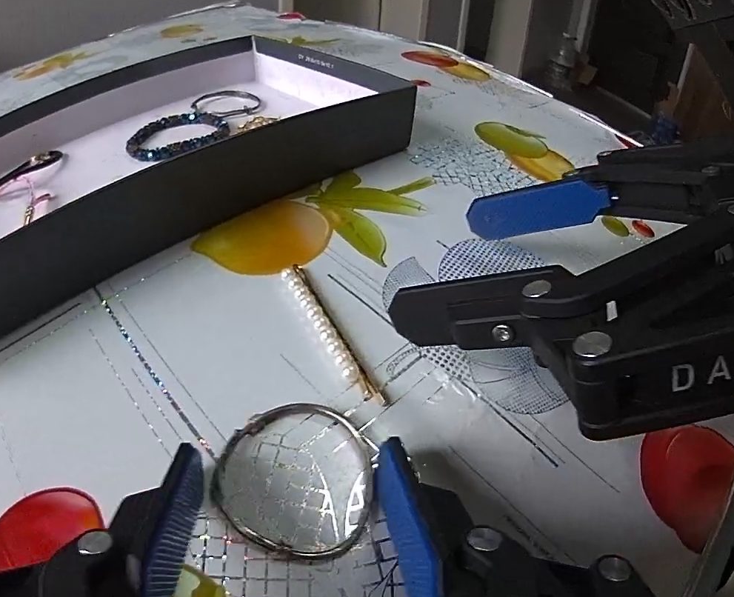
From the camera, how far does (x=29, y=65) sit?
44.0cm

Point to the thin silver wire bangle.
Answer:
(292, 483)

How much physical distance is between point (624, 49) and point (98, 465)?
4.225 m

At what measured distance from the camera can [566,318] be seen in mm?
88

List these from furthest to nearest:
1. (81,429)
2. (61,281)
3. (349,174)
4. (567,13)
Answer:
(567,13) → (349,174) → (61,281) → (81,429)

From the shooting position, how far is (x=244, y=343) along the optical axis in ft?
0.495

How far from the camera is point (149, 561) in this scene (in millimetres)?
65

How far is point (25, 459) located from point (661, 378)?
0.562ft

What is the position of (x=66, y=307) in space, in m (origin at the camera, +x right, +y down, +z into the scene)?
(-0.119, 0.001, 0.153)

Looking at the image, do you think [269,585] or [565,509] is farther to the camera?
[565,509]

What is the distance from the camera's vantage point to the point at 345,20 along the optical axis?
2.075 m

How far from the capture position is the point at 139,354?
0.142 metres

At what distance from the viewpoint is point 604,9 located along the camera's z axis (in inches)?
112.71

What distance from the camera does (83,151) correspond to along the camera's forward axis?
0.785 feet

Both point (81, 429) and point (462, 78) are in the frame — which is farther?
point (462, 78)

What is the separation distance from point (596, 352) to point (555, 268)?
3.2 cm

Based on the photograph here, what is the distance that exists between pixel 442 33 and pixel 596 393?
264.8 cm

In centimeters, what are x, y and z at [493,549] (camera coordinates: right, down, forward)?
(2.5, 4.5, 7.2)

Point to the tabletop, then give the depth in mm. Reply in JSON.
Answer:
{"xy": [144, 387], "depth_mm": 133}
